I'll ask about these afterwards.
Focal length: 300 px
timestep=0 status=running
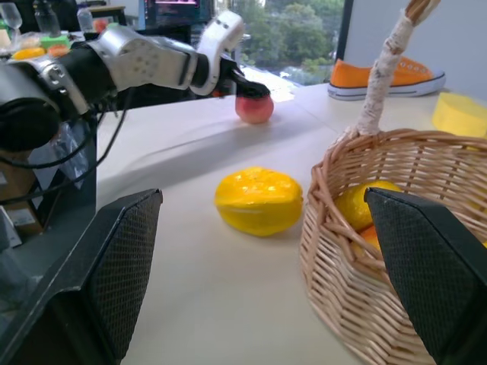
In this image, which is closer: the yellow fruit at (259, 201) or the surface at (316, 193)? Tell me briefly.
Should be the surface at (316, 193).

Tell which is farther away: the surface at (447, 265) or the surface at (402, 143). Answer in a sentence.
The surface at (402, 143), it's more distant.

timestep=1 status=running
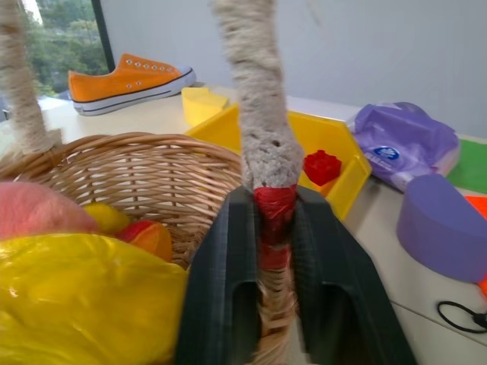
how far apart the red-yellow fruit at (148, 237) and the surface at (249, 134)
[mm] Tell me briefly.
About 147 millimeters, straight-line.

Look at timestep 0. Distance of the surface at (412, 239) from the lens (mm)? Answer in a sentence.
The surface at (412, 239) sits about 76 millimeters away.

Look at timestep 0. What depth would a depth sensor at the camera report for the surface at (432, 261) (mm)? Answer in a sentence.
The depth is 68 millimeters.

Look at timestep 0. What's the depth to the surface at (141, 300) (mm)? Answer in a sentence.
Its depth is about 79 millimeters.

